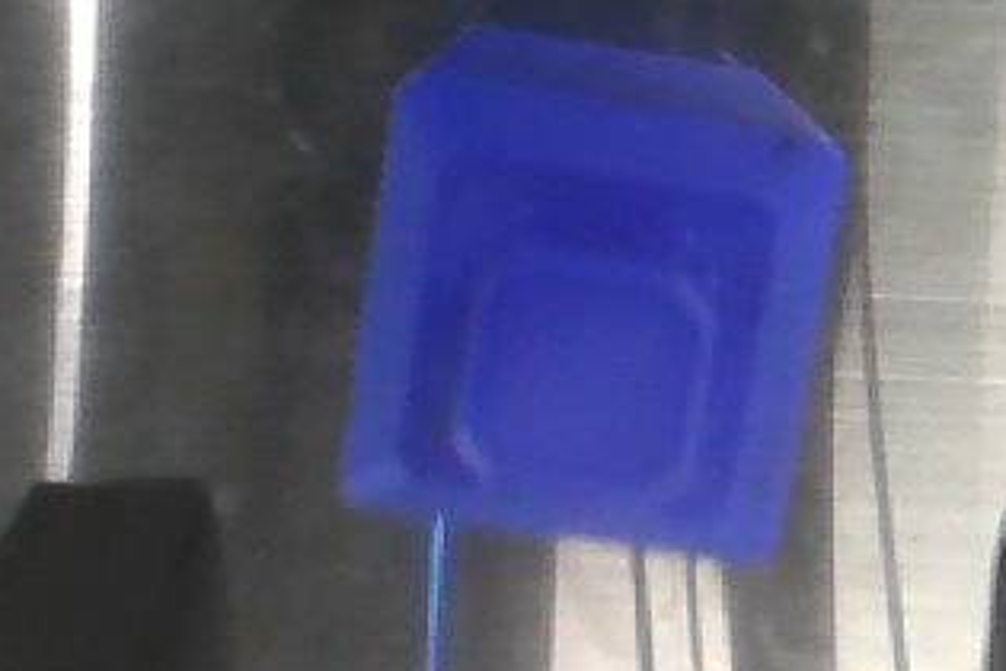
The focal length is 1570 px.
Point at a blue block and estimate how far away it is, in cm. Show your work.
Pixel: (608, 225)
Edge pixels: (371, 259), (823, 326)
Apparent span = √((823 − 371)² + (326 − 259)²) = 457 px
True span ≈ 4.5 cm
Distance = focal length × true span ÷ apparent span = 1570 × 4.5 ÷ 457 = 15.5 cm
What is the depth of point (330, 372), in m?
0.228
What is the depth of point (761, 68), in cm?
22.3
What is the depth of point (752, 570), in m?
0.234
